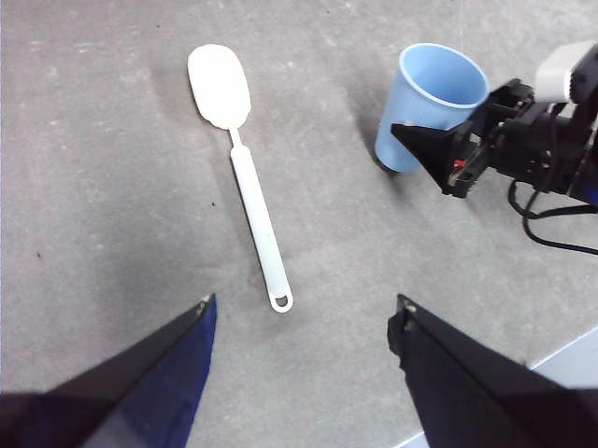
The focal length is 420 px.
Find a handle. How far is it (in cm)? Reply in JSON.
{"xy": [277, 284], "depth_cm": 37.0}
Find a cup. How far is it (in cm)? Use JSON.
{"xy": [439, 86], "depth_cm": 41.9}
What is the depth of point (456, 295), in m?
0.417
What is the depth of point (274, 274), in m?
0.371
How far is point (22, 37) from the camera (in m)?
0.431
